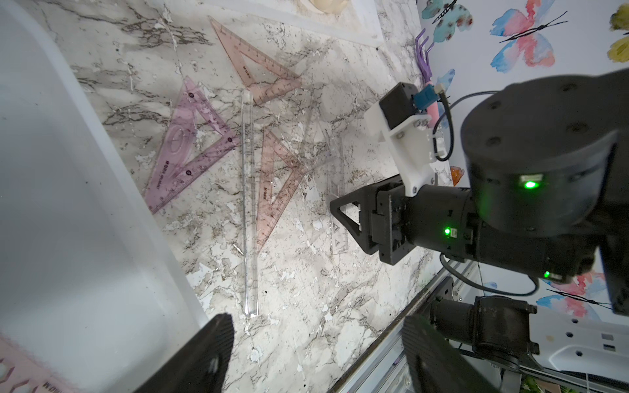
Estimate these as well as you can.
| Vertical end effector aim correction toward the pink ruler near x=173, y=175 (wrist cam) | Up |
| end effector lateral offset to the pink ruler near x=173, y=175 | Left by 12 centimetres |
| the pink ruler near x=173, y=175 approach depth from the fingertips | 11 centimetres |
